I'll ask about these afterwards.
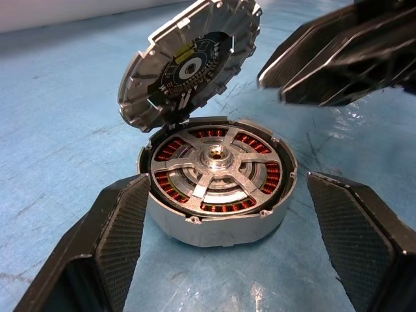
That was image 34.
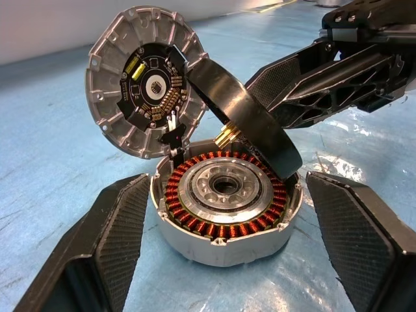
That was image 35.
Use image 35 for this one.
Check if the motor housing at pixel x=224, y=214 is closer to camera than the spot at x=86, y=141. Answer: yes
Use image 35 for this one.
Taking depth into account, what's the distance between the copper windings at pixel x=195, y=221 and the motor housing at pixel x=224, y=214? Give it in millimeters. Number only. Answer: 15
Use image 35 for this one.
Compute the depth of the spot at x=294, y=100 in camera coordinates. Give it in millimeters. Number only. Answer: 111
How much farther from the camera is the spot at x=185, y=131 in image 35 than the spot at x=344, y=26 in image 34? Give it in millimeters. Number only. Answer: 53
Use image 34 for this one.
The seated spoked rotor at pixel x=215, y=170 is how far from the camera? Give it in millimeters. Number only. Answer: 135
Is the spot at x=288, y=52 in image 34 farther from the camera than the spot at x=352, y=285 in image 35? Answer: yes
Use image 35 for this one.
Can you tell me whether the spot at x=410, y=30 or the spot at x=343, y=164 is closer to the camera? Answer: spot at x=410, y=30
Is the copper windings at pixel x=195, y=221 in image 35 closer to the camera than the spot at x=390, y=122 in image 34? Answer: yes
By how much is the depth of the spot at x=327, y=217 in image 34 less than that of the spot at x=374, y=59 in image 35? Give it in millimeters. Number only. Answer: 21
